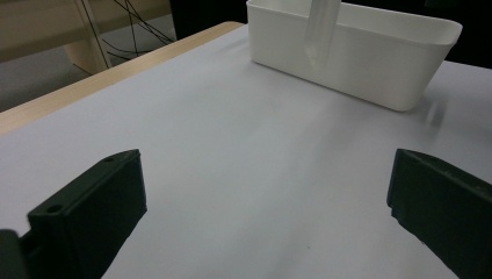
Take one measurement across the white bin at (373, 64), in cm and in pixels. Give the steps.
True size ≈ 26.0 cm
Opposite edges: (249, 34), (437, 68)
Apparent size = √((437 − 249)² + (68 − 34)²) = 191 px
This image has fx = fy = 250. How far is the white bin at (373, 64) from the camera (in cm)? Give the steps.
Distance = focal length × true size / apparent size = 250 × 26.0 / 191 = 34.0 cm
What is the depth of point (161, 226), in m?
0.21
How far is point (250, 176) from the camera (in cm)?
25.8
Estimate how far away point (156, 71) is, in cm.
42.5
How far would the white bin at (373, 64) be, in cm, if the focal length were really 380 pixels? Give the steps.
Distance = focal length × true size / apparent size = 380 × 26.0 / 191 = 51.7 cm
